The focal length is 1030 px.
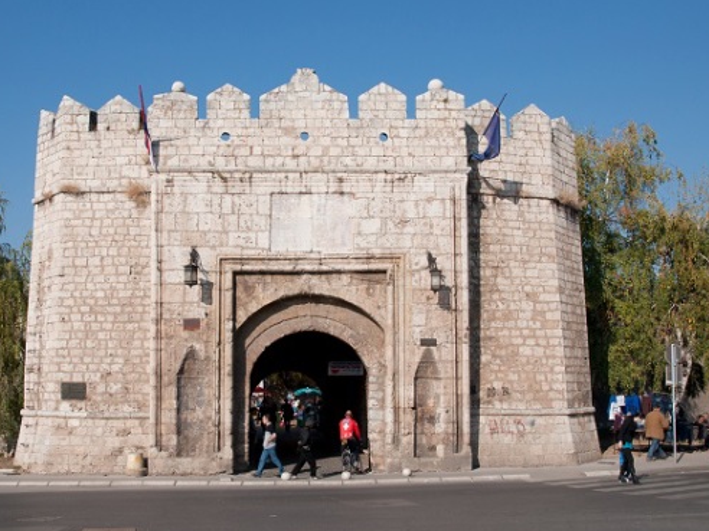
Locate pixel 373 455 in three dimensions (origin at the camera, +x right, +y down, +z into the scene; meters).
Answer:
(0.36, 3.49, 18.97)

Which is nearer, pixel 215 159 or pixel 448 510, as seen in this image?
pixel 448 510

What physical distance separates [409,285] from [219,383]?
12.7ft

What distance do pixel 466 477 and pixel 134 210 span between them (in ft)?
25.4

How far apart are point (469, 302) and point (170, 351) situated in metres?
5.50

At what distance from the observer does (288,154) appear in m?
18.8

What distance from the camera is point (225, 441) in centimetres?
1846

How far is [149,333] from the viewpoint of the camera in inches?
738

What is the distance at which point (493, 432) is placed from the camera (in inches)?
760

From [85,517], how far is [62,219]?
795 centimetres

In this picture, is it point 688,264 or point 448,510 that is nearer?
point 448,510

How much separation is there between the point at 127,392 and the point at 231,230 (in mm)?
3514

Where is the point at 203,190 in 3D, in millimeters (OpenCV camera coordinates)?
(-2743, -1365, 18679)

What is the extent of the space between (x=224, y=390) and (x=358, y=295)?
2.98 m

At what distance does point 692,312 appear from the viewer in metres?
23.9

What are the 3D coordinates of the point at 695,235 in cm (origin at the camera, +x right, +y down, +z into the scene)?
(795, -71, 2426)

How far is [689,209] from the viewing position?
25.1 metres

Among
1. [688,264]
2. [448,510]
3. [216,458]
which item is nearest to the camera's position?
[448,510]

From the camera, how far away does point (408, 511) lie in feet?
43.2

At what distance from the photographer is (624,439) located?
1689 cm

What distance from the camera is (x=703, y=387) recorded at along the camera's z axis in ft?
86.4

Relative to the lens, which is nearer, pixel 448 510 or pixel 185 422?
pixel 448 510

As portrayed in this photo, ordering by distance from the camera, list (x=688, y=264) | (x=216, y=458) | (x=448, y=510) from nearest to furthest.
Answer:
(x=448, y=510) < (x=216, y=458) < (x=688, y=264)
